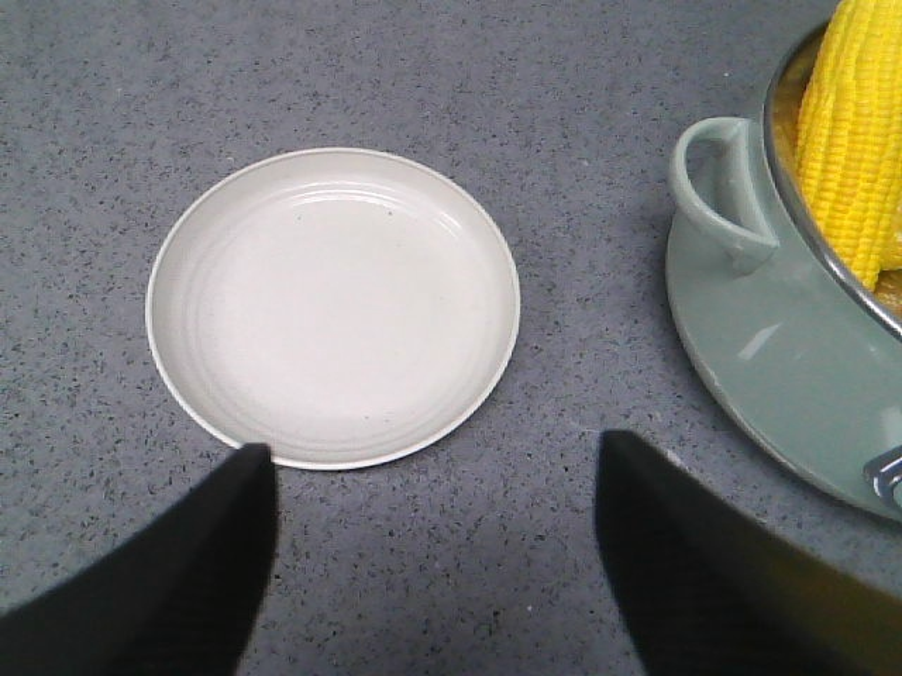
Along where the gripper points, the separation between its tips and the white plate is 27.0 centimeters.
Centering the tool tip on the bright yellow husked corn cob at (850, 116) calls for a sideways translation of 18.2 centimeters to the right.
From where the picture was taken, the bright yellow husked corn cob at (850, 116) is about 30.6 centimeters away.
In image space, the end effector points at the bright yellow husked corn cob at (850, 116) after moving up.
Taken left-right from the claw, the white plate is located 5.3 centimeters to the left.
